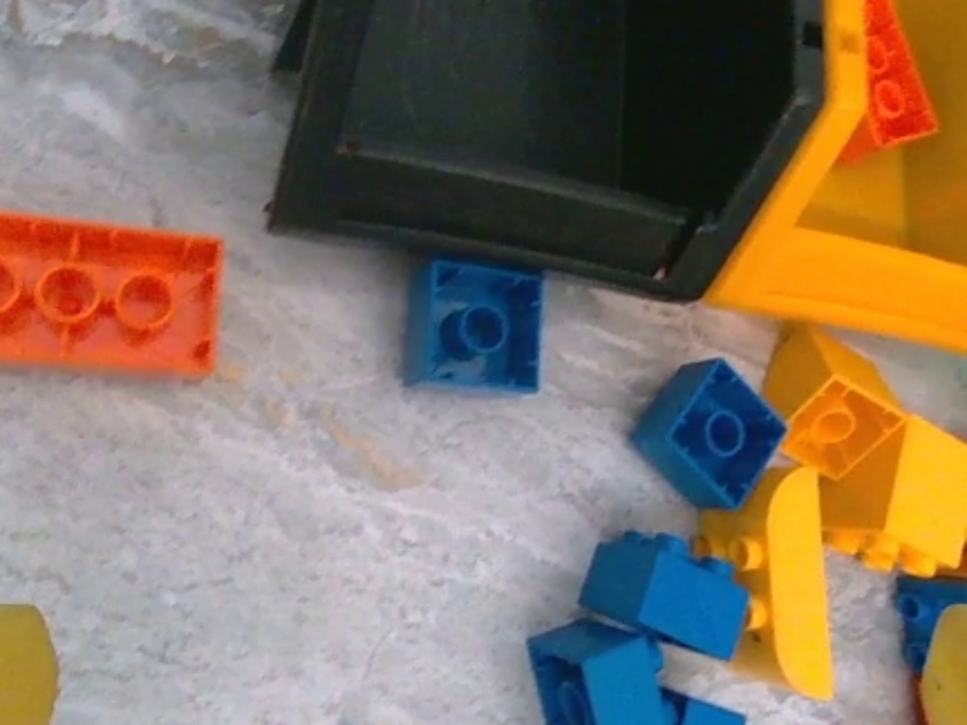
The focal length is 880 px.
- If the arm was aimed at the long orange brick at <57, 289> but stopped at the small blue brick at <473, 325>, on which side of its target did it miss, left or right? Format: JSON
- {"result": "right"}
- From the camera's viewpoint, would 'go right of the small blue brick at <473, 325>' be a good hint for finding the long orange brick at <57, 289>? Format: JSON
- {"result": "no"}
